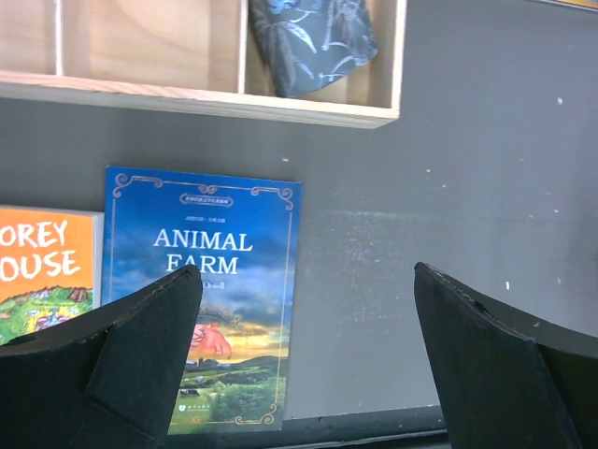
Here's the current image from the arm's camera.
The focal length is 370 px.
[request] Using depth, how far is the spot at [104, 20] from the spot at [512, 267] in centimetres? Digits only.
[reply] 40.9
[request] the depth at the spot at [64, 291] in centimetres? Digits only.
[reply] 25.2
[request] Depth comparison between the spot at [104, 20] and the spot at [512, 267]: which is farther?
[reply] spot at [512, 267]
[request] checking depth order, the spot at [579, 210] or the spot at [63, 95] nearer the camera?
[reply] spot at [63, 95]
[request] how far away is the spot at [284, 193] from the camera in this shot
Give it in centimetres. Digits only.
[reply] 29.2
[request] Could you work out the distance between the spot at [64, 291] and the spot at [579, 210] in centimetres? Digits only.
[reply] 46.9
